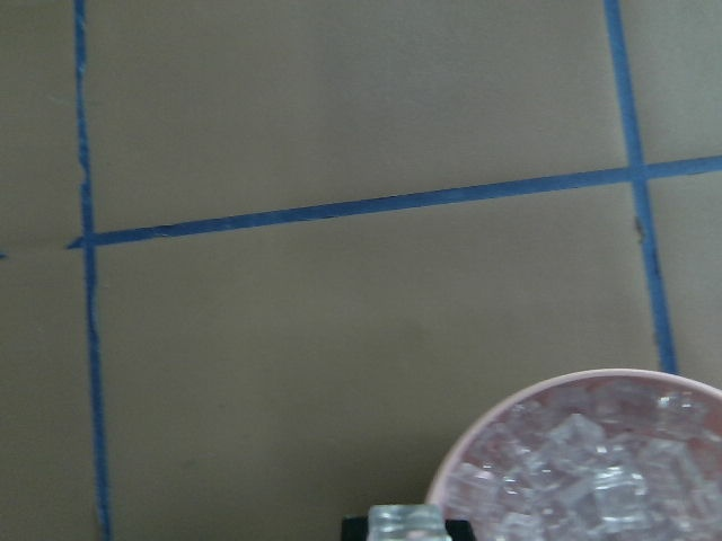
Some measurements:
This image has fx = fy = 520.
Prompt: Checking: how far is pixel (397, 363) from my camera right now (millimeters)? A rough figure will do.
Response: 365 mm

Prompt: Checking: how far is pixel (571, 324) from my camera right now (millimeters)? A rough figure will do.
Response: 351 mm

Prompt: Checking: how far is pixel (447, 24) from my camera right now (millimeters)? A rough figure will do.
Response: 379 mm

